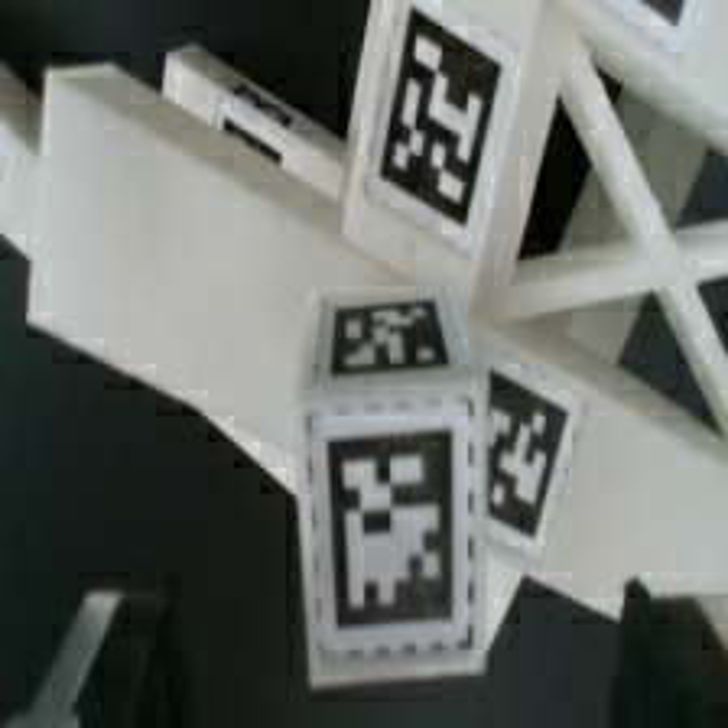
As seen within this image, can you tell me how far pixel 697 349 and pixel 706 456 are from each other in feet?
0.051

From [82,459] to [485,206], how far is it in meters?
0.191

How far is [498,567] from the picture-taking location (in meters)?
0.202

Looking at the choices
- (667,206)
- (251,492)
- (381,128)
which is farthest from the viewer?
(251,492)

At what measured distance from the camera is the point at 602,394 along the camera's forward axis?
4.70 inches

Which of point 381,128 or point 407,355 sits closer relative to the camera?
point 407,355

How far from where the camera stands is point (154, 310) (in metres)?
0.109

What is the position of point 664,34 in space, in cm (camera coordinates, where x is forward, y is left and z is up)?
(10.6, -6.1, 3.7)

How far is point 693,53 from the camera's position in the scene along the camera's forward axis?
0.107m

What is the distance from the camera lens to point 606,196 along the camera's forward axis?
195mm

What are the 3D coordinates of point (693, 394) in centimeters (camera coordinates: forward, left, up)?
(22.9, -14.4, -0.9)

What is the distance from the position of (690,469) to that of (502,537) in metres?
0.046

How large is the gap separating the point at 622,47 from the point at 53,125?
115 mm

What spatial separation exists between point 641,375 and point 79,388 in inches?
9.51

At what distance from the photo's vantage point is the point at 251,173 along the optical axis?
112mm

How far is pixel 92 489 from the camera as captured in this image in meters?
0.225

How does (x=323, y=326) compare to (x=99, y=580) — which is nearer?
(x=323, y=326)

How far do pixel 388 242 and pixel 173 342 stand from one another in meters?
0.048

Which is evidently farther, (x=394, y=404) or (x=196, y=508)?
(x=196, y=508)

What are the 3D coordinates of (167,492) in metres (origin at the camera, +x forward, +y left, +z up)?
(0.227, 0.089, -0.033)

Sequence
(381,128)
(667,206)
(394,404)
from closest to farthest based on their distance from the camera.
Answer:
(394,404), (381,128), (667,206)

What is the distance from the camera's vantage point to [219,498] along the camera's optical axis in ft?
0.749

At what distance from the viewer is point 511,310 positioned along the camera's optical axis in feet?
0.402
